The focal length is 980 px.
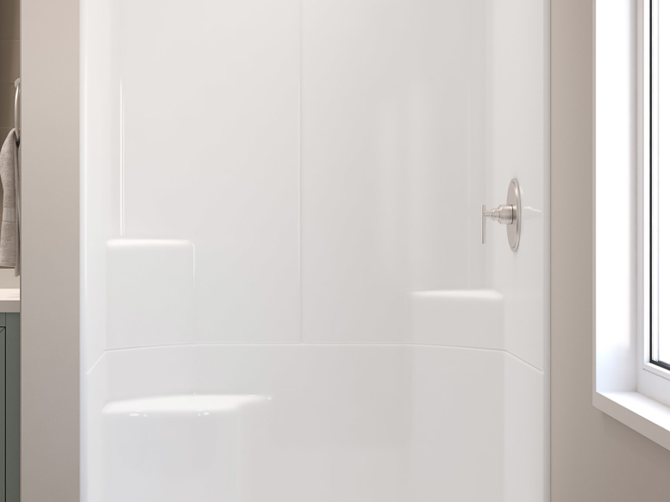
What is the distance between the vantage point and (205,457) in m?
2.97

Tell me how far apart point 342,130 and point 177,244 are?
63 centimetres

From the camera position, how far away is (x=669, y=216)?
207 centimetres

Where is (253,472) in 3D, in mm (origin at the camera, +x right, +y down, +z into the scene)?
(-257, 689, 3046)

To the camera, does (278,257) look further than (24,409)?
Yes

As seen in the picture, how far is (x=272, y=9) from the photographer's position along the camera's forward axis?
9.85ft

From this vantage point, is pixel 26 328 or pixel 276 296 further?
pixel 276 296

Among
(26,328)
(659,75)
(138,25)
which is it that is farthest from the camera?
(138,25)

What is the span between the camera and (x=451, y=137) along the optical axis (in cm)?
307

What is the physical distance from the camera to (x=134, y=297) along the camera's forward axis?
2.93 metres

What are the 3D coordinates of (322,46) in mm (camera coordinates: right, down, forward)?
(-39, -639, 3035)

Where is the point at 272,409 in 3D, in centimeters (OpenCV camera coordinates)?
(-20, 50, 307)

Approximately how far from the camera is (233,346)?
306 cm

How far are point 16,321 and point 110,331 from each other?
29cm

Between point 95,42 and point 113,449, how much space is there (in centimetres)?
119

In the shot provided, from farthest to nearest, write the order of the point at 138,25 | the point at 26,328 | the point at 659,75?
the point at 138,25
the point at 26,328
the point at 659,75

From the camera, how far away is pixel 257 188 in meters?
3.04

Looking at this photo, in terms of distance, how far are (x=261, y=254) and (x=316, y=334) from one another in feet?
1.01

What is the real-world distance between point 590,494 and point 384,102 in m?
1.35

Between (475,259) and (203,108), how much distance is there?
3.13 ft

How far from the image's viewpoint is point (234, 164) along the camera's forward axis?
3.02m

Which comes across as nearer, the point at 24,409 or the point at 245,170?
the point at 24,409

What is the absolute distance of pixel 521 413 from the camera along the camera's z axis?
2.72 metres
